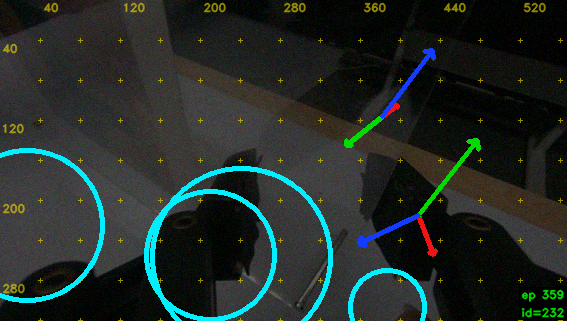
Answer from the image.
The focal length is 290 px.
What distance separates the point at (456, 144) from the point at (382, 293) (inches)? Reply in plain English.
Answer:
The point at (456, 144) and the point at (382, 293) are 57.1 inches apart.
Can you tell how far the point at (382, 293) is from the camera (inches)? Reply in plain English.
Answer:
The estimated depth of the point at (382, 293) from the camera is 8.3 inches.
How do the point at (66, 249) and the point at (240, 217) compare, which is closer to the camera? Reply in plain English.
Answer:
Between the point at (66, 249) and the point at (240, 217), the one that comes first in depth is the point at (240, 217).
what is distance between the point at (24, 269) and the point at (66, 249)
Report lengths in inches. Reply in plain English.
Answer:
A string stretched from the point at (24, 269) to the point at (66, 249) would measure 1.0 inches.
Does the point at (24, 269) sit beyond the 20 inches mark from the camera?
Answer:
No.
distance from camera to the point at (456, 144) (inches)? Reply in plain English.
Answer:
Measured from the camera, the point at (456, 144) is 55.9 inches away.
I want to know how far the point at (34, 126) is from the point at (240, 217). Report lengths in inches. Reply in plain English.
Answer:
From the point at (34, 126) to the point at (240, 217) it is 13.8 inches.
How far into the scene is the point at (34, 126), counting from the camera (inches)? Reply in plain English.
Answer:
The image puts the point at (34, 126) at a depth of 12.2 inches.
